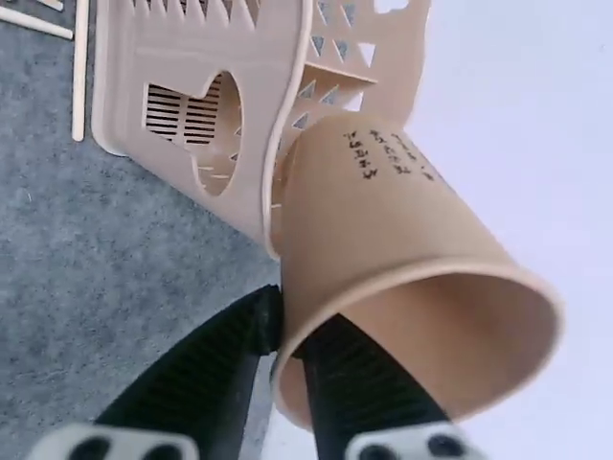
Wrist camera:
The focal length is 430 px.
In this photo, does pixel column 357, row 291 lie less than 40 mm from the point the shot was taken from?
no
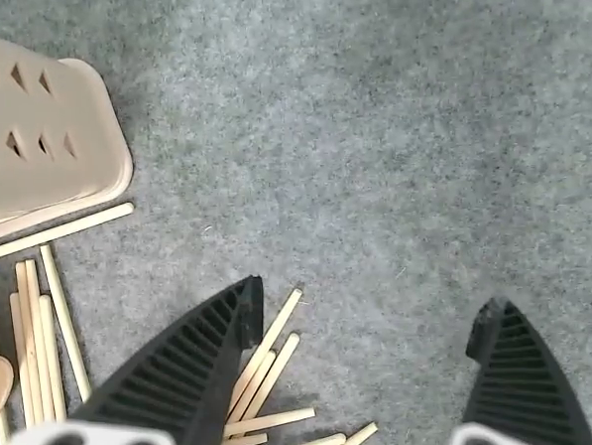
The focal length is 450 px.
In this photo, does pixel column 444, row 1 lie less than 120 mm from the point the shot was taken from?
no
